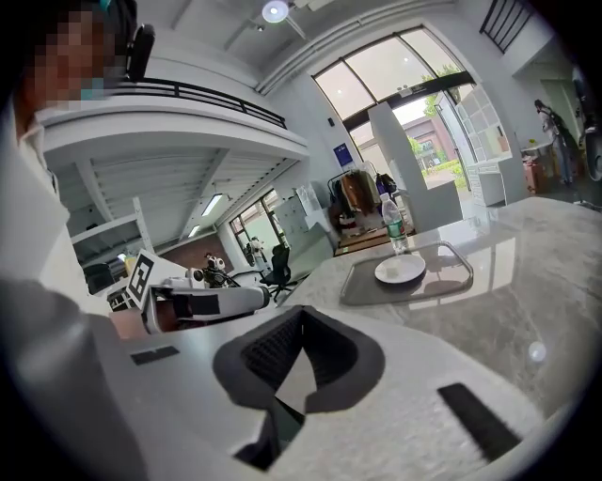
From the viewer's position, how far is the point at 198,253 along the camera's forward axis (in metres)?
5.017

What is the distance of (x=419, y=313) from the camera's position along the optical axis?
0.223 metres

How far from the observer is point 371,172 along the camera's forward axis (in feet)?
8.255

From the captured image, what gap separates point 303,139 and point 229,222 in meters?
4.295

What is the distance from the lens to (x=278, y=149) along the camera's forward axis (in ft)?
8.098

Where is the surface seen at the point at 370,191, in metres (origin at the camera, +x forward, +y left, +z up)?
(2.561, -1.320, 0.868)

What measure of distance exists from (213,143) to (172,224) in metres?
3.782

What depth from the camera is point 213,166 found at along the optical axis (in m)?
2.170

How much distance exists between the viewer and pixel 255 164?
3157mm

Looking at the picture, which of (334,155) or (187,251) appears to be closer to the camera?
(334,155)

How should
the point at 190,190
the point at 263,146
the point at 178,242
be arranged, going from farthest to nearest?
the point at 178,242 → the point at 190,190 → the point at 263,146

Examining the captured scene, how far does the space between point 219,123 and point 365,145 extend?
3081 mm

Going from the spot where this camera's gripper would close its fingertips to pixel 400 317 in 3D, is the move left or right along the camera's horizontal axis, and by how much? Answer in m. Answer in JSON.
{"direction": "right", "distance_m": 0.216}

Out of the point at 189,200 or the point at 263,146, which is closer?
the point at 263,146

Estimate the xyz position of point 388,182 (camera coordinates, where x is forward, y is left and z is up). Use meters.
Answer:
(2.376, -1.646, 1.008)

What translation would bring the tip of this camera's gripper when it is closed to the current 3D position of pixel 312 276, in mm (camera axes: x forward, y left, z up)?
(549, -54, -143)

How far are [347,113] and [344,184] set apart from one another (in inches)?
76.27

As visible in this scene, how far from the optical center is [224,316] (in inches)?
4.65

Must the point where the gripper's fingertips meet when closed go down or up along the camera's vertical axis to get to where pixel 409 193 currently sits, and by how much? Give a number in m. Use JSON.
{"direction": "up", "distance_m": 0.535}

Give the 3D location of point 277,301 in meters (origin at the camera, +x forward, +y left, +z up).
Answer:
(2.693, 0.502, -1.334)

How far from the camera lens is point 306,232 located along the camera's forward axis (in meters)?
3.387

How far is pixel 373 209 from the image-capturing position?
2711mm

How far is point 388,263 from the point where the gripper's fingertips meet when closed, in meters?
0.449

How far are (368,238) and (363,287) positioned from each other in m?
2.251

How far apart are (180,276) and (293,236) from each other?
354.2cm

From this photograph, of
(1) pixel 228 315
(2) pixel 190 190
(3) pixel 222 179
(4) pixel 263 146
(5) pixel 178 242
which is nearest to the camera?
(1) pixel 228 315

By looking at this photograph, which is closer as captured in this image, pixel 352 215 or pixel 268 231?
pixel 352 215
